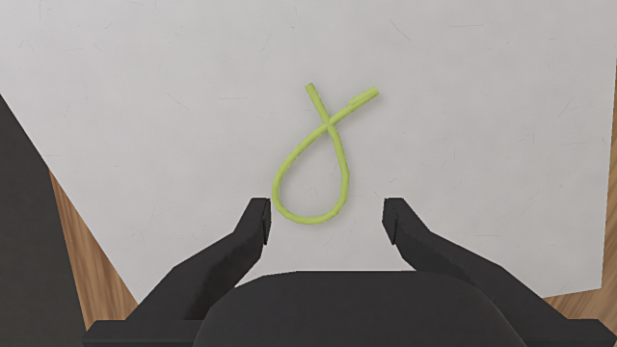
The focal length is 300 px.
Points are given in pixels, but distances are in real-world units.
What's the straight distance from point <162, 98> over to point <39, 4>? Tell me briefly.
Answer:
The distance of point <162, 98> from point <39, 4> is about 10.0 centimetres.
camera to point <39, 4> distance pls
Use a full sentence.
Answer:
In this image, the depth of point <39, 4> is roughly 21.0 centimetres.
i need the depth for point <616, 321>
Tell me briefly.
Answer:
The picture puts point <616, 321> at a depth of 28.6 centimetres.
